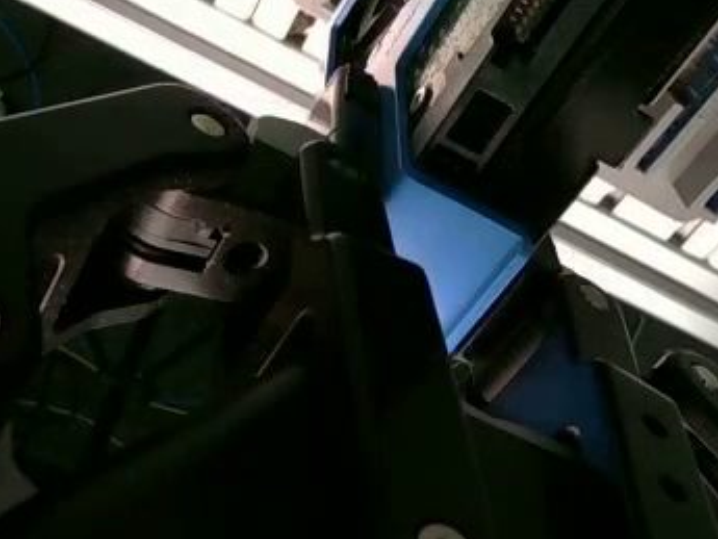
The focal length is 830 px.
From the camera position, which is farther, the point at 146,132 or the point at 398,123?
the point at 398,123

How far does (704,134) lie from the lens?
34.1 centimetres

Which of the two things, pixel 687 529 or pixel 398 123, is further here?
pixel 398 123

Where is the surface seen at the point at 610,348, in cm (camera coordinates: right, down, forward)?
(3.6, 1.1, 11.8)

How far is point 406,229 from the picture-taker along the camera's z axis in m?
0.132

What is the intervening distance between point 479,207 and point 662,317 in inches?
12.25

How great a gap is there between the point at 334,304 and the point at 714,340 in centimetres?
37.5

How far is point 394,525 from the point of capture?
0.218ft

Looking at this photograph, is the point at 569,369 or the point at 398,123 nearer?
the point at 569,369

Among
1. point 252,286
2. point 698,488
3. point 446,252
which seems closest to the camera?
point 698,488

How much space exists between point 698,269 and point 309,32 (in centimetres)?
21.4

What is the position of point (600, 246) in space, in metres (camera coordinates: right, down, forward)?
(0.114, -0.011, 0.388)

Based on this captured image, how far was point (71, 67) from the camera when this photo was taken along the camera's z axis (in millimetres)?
1215

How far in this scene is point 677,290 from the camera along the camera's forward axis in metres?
0.402

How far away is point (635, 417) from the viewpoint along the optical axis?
0.322ft

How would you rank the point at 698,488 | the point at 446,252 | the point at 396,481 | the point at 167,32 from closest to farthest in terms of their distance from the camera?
1. the point at 396,481
2. the point at 698,488
3. the point at 446,252
4. the point at 167,32

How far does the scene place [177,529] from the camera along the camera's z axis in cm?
6.6

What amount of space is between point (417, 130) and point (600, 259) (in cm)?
27.4

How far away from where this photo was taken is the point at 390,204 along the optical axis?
0.130m

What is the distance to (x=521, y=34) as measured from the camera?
0.402 ft

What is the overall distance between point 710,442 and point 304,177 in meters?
0.066

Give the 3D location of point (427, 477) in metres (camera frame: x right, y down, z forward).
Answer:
(0.006, 0.018, 0.073)

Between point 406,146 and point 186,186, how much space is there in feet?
0.149
